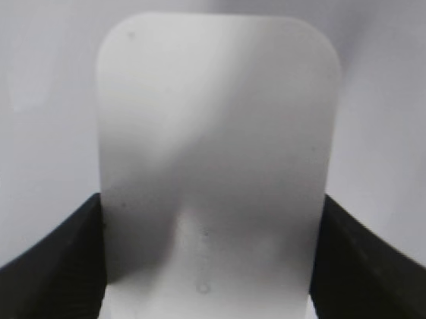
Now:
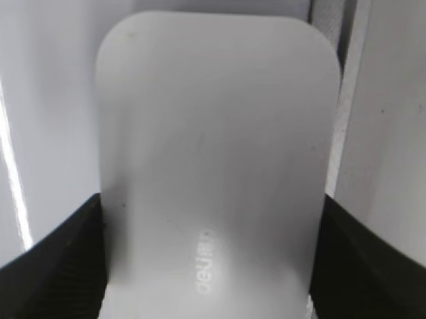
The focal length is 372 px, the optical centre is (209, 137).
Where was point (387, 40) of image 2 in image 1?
out of view
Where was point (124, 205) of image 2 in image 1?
moved
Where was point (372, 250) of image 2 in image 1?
on the gripper
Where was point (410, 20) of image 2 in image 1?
out of view
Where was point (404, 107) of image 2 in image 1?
out of view
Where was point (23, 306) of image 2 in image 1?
on the gripper
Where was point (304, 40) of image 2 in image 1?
moved
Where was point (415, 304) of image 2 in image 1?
on the gripper
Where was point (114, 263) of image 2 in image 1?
moved
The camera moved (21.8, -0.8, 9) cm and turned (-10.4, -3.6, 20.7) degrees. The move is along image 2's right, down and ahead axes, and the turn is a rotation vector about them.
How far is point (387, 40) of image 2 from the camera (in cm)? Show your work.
Same point in image 1: out of view, so can't triangulate
Estimated depth ≈ 12.5 cm
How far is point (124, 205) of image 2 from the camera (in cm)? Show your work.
Same point in image 1: it moved, so can't triangulate
Estimated depth ≈ 10.5 cm
